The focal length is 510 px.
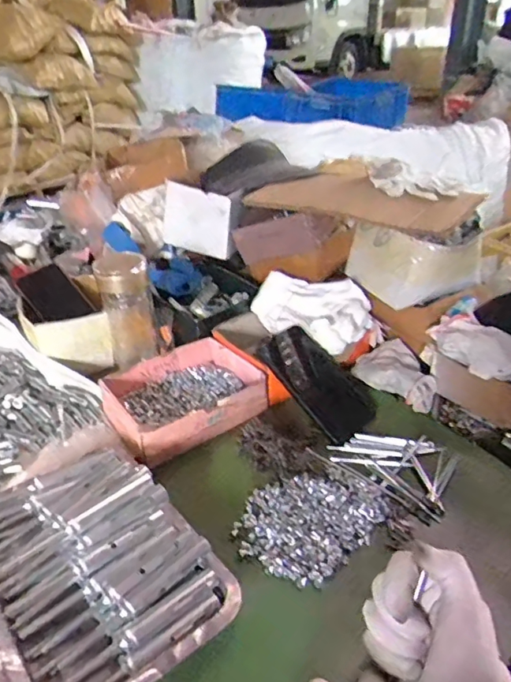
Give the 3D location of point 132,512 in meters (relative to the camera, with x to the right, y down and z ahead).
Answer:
(-0.116, 0.161, 0.477)

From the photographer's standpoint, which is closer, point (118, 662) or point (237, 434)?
point (118, 662)

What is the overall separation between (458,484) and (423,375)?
16.0cm

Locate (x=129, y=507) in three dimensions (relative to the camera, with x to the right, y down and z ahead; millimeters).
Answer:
(-118, 157, 479)

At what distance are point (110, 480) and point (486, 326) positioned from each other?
0.474 meters

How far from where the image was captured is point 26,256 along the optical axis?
1005 millimetres

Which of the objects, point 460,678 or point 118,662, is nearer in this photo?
point 460,678

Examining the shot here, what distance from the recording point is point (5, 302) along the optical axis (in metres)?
0.852

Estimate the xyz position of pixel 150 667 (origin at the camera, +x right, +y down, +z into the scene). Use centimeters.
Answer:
(-7.8, 24.3, 37.9)

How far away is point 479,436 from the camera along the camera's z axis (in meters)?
0.610

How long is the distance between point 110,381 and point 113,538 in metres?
0.226

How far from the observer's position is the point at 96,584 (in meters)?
0.432

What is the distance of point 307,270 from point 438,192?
20.7cm

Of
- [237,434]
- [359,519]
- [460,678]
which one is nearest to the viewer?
[460,678]

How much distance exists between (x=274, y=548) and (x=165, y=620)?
122 millimetres

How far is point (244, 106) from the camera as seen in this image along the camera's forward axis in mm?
1657

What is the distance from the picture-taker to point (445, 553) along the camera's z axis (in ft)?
1.204

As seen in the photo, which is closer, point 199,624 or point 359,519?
point 199,624

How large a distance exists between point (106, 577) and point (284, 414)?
11.32 inches

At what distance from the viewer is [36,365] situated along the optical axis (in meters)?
0.714

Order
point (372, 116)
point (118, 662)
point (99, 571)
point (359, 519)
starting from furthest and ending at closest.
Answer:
1. point (372, 116)
2. point (359, 519)
3. point (99, 571)
4. point (118, 662)

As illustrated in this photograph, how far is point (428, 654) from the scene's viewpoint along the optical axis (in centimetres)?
35.5

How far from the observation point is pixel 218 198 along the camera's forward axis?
748 mm
